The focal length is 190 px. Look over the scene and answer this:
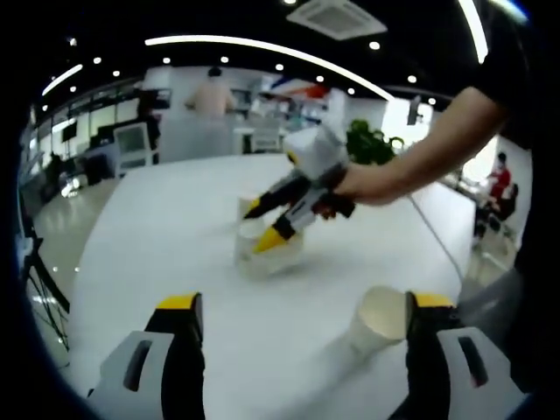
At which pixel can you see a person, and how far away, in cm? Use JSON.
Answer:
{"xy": [210, 92], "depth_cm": 170.8}

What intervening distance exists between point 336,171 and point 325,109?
250.24 inches

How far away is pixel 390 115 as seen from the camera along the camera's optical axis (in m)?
4.760

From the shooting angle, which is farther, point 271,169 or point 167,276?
point 271,169

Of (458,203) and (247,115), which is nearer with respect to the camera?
(458,203)

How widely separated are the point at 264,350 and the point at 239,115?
207.01 inches

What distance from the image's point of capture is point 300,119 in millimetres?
3649

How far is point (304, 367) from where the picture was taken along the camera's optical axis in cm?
17.5

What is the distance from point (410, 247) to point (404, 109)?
19.260 feet

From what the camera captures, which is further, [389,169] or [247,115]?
[247,115]

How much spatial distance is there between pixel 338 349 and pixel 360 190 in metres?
0.219

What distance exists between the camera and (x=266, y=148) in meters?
2.806

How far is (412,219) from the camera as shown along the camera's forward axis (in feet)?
2.011

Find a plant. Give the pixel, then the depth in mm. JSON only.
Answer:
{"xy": [367, 144], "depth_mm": 682}

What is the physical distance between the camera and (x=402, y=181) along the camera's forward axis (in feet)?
0.711

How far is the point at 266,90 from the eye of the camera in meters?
4.358

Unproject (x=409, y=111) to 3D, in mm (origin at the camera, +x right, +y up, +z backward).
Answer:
(1336, 1273, -1733)

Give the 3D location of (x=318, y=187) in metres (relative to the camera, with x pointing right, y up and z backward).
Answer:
(0.024, 0.039, -0.256)

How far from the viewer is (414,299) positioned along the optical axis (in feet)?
0.279
